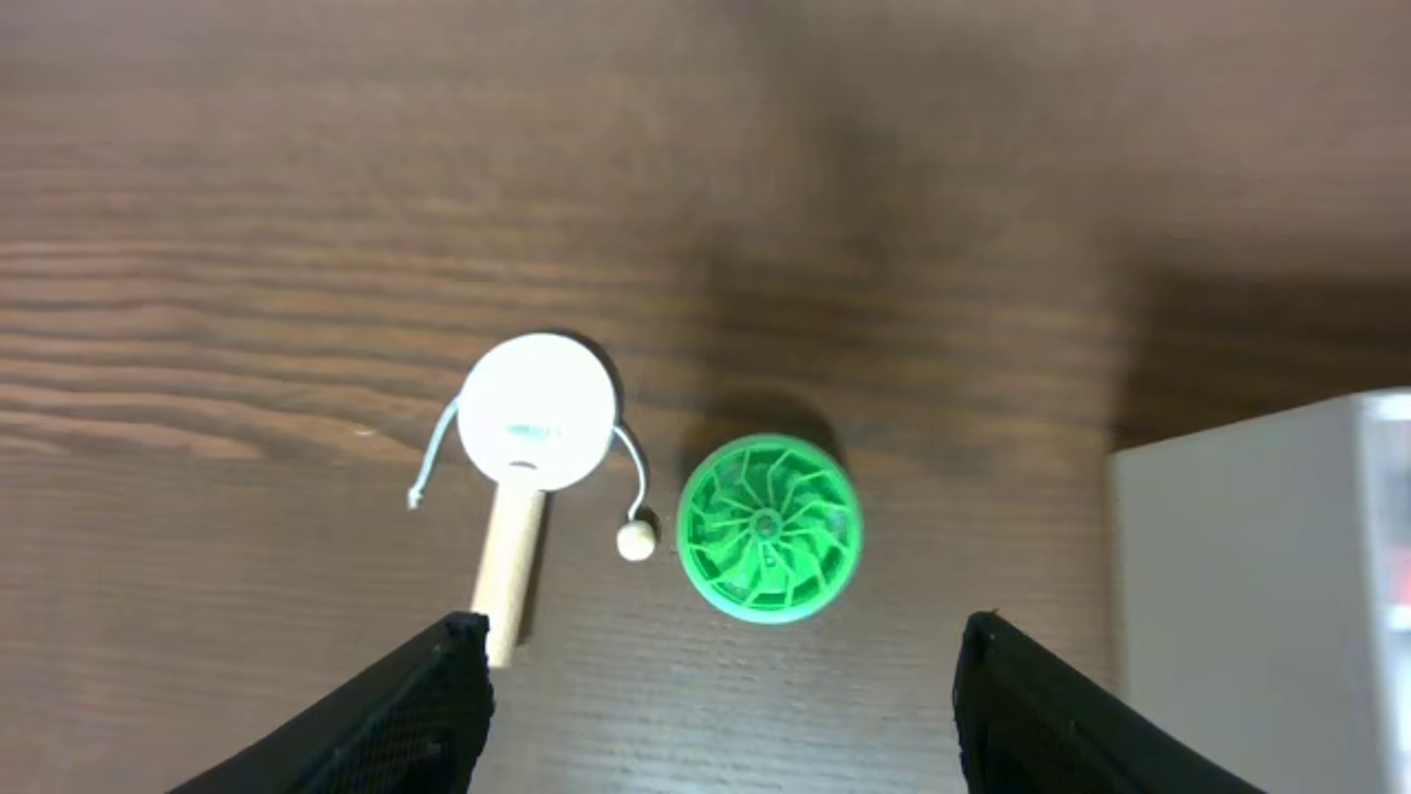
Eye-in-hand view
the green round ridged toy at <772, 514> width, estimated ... 0.051 m.
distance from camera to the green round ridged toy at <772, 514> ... 0.199 m.
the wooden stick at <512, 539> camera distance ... 0.216 m.
